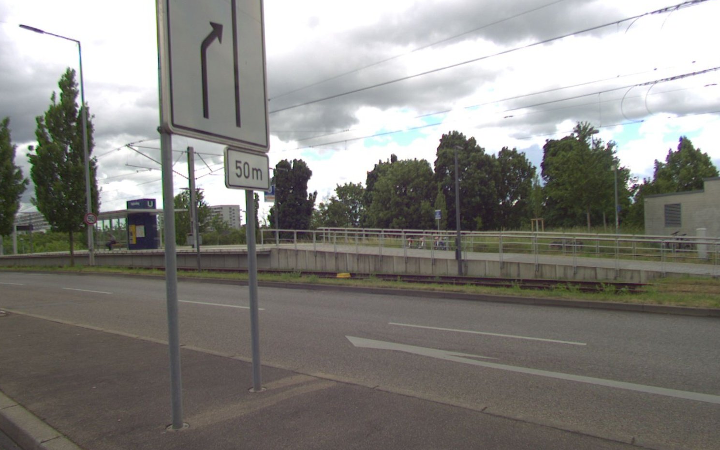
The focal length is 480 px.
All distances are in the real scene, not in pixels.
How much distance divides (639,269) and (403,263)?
8.14 metres

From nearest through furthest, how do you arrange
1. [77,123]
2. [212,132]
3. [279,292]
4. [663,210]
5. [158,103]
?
[158,103], [212,132], [279,292], [77,123], [663,210]

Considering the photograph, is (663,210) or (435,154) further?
(435,154)

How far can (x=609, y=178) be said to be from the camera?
31874mm

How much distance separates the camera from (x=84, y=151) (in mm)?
23338

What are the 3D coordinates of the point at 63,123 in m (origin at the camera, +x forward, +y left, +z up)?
(25.57, 16.17, 5.37)

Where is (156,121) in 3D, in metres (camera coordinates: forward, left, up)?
(3.29, 1.42, 0.70)

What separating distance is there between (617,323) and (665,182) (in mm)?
34616

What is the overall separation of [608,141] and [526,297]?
957 inches

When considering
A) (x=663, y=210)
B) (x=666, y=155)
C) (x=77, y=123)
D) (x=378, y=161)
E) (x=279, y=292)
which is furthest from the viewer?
(x=378, y=161)

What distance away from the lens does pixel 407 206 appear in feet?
164

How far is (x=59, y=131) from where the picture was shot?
24.7m

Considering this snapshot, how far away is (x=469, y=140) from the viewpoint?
4658 cm

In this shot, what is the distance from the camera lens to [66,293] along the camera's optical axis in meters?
14.0

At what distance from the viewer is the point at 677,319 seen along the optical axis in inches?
321

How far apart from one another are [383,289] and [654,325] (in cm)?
596

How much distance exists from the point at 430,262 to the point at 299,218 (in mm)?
39227

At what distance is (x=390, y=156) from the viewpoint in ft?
169

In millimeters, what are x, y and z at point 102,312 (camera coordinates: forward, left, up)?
(9856, 5401, -1790)

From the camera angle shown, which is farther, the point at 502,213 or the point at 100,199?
the point at 502,213

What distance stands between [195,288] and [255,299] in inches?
157

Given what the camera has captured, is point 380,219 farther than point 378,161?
No

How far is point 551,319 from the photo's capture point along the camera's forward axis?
27.4ft
